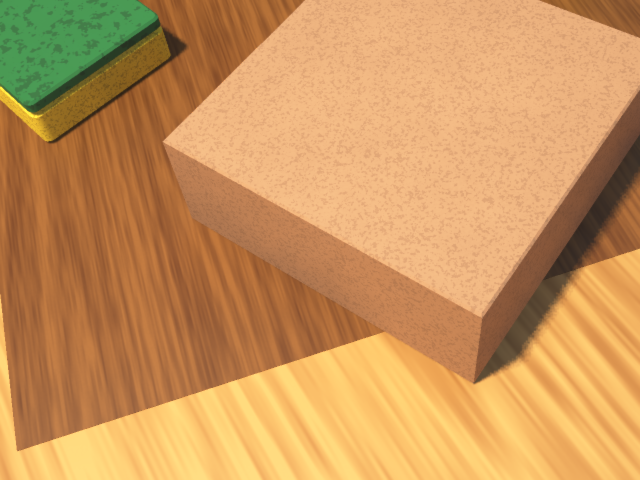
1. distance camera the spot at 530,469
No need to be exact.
25 cm
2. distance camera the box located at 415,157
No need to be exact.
26 cm
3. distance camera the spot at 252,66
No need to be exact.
29 cm
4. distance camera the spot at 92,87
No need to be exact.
34 cm
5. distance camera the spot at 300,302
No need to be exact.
29 cm
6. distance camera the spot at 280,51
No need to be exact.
30 cm
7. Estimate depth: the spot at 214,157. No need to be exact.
27 cm
